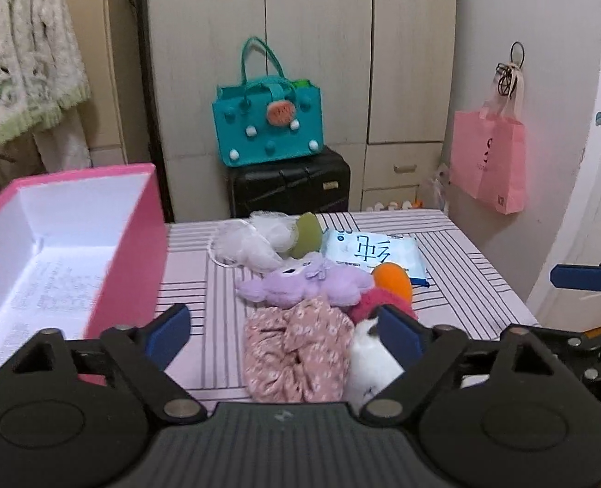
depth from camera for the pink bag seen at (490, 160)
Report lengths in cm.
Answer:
90.9 cm from the camera.
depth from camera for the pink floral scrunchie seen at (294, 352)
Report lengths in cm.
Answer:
23.0 cm from the camera.
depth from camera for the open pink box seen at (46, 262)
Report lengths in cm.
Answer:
36.1 cm from the camera.
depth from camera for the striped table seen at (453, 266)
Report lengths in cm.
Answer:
39.9 cm from the camera.
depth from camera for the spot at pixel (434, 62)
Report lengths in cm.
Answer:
106.0 cm from the camera.
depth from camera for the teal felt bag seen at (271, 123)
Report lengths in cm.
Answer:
86.5 cm from the camera.
